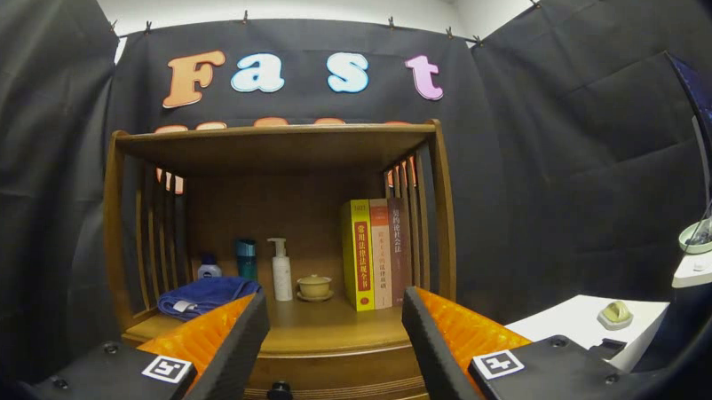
From the camera, how far is the surface at column 460, row 193?
1249 millimeters
Estimate the distance that separates the surface at column 492, row 301 and the surface at column 169, row 145.
1460 millimeters
From the camera's point of view, which is nearer: the surface at column 483, row 159 or the surface at column 385, row 226?
The surface at column 385, row 226
